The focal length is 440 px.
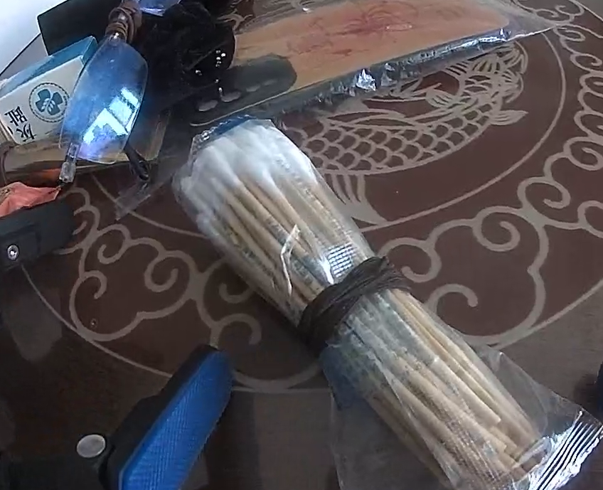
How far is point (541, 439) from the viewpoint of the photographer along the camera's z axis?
0.253ft

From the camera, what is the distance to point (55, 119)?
0.191 metres

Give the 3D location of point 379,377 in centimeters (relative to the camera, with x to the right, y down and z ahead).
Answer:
(1.6, 2.8, 8.8)

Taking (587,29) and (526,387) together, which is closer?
(526,387)

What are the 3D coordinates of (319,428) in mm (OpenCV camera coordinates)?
(3, 49, 111)

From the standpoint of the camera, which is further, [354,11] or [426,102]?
[354,11]

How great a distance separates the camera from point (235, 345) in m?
0.129

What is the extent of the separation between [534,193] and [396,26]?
0.107 m

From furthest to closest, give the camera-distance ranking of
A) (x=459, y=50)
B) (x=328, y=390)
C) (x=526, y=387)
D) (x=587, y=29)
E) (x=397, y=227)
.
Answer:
1. (x=587, y=29)
2. (x=459, y=50)
3. (x=397, y=227)
4. (x=328, y=390)
5. (x=526, y=387)

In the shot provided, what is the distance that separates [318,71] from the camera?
0.577 feet

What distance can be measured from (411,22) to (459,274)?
0.132 m

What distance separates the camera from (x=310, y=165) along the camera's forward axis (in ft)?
0.406

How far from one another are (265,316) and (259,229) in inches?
1.23

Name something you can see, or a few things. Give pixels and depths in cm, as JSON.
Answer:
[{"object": "cotton-swab bag", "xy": [332, 286], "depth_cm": 10.1}]

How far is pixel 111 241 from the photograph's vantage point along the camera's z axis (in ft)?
0.534

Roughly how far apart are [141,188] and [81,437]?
0.100 metres

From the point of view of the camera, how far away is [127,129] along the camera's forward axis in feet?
0.539

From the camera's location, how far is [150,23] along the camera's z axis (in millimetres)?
166
